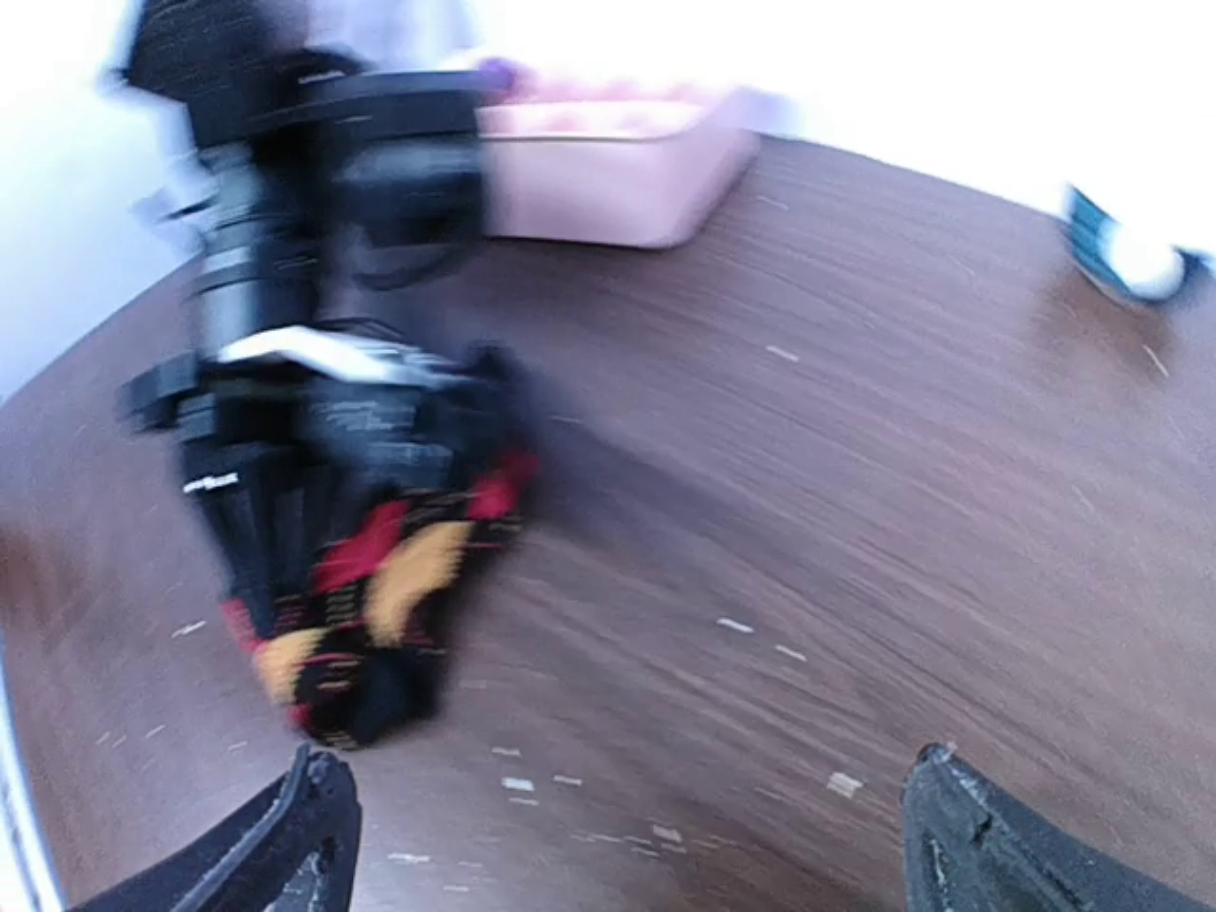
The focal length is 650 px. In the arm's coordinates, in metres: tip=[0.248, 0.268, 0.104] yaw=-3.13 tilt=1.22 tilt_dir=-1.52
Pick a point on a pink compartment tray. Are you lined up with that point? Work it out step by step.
Pink compartment tray: at (622, 162)
Where the gripper would land if lowered straight down: (672, 876)
Gap right in the image ≈ 0.001 m
Gap up in the image ≈ 0.340 m
Image right, in the arm's axes = (cos(yaw), sin(yaw)) = (cos(-3.13), sin(-3.13)) = (-1.000, -0.012)
Image up, in the arm's axes = (-sin(yaw), cos(yaw)) = (0.012, -1.000)
Move = gap right × image right + gap up × image up = 0.001 × (-1.000, -0.012) + 0.340 × (0.012, -1.000) = (0.003, -0.340) m
Goal = tip + move = (0.248, 0.268) + (0.003, -0.340) = (0.251, -0.072) m
Length of the move = √(0.003² + (-0.340)²) = 0.340 m
Lined up (within 0.02 m)? 0.340 ≥ 0.02, so no
